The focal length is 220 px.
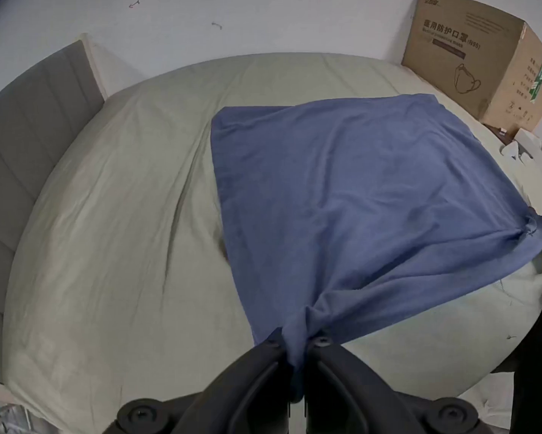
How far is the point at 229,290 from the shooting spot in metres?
0.21

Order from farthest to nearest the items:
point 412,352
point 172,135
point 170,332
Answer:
point 172,135 → point 170,332 → point 412,352

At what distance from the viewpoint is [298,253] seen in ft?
0.72

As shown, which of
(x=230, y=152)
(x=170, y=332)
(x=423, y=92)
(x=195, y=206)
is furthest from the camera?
(x=423, y=92)

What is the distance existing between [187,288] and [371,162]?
0.31 metres

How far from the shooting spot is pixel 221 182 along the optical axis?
0.985 ft

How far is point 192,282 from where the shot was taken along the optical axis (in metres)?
0.22

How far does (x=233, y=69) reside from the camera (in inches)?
25.56

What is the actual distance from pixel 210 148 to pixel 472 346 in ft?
1.54

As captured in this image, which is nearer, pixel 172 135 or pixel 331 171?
pixel 331 171

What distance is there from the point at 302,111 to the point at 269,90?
15.0cm

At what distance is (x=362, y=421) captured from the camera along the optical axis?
0.04 meters

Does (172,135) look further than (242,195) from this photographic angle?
Yes

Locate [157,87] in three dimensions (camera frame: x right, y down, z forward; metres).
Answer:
(-0.423, -0.478, 0.643)

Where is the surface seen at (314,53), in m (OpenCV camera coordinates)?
(0.166, -0.741, 0.789)

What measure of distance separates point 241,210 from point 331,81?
1.672 ft

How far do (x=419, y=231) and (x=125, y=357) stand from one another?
367mm

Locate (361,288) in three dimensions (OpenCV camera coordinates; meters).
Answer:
(0.086, 0.068, 0.185)

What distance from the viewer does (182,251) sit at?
24.0 cm

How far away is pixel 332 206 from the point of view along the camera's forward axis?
0.25 meters

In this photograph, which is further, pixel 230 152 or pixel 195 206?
pixel 230 152

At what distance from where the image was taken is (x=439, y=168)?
0.30 meters

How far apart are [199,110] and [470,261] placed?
58.2 centimetres
